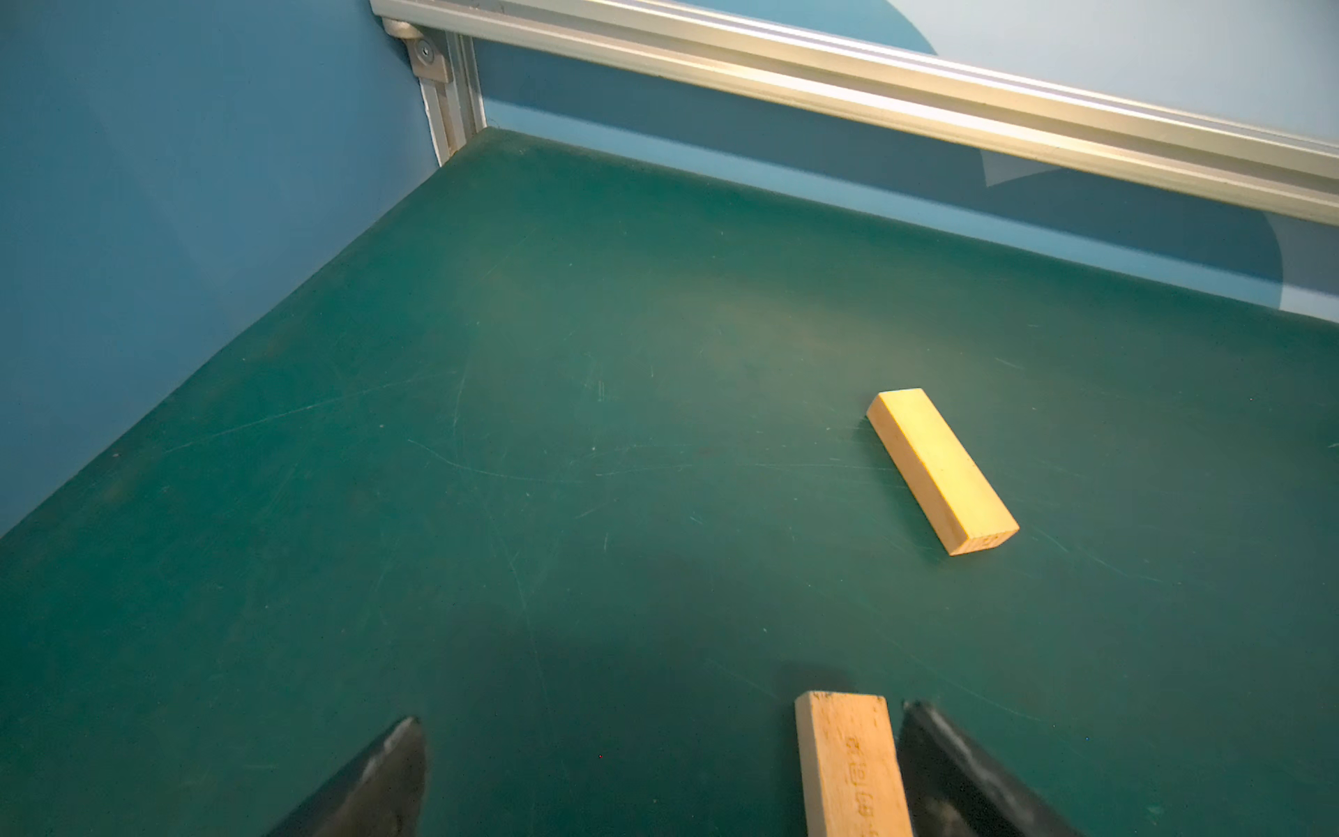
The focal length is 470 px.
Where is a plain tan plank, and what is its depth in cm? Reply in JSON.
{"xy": [973, 524], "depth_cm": 18.7}
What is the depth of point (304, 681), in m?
0.144
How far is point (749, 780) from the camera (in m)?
0.142
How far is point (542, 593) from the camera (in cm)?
16.8
